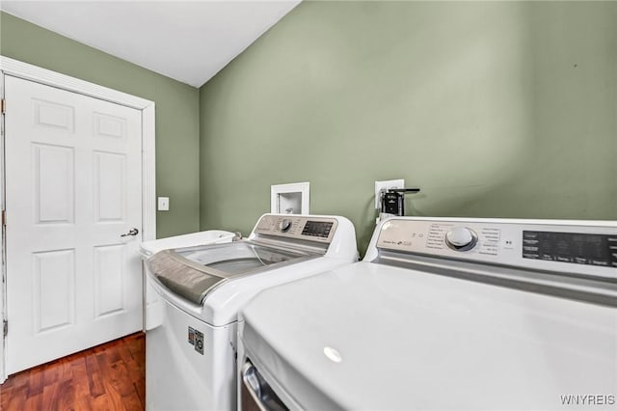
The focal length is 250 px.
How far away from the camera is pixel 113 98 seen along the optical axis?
1.97 meters

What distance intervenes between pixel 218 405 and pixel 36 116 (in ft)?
7.36

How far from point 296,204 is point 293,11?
48.2 inches

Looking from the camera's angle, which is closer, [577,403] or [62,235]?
[577,403]

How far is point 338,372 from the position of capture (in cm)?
33

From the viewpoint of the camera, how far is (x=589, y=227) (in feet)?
1.85

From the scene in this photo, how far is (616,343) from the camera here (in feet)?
1.23

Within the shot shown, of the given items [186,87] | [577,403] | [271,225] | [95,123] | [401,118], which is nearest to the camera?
[577,403]

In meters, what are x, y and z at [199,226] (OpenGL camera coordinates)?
(-1.11, -0.21, -2.51)

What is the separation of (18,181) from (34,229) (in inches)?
12.7

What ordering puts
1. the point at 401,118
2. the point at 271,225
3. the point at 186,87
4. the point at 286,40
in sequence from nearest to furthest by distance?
1. the point at 401,118
2. the point at 271,225
3. the point at 286,40
4. the point at 186,87

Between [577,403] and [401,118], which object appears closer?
[577,403]

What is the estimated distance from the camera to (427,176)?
1.01m

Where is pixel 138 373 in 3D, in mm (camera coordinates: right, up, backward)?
(-1127, -1114, -1639)

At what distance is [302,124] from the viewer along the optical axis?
1505 millimetres

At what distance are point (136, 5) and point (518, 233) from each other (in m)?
2.25

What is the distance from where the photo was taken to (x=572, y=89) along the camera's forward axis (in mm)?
736

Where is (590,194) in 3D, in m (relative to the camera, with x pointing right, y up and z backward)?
(0.80, 0.03, -0.71)

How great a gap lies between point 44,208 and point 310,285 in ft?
7.00

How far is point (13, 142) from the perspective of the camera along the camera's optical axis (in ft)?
5.25

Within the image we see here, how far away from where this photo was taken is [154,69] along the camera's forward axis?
2.18 m

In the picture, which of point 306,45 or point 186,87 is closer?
point 306,45

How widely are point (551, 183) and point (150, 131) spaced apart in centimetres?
261
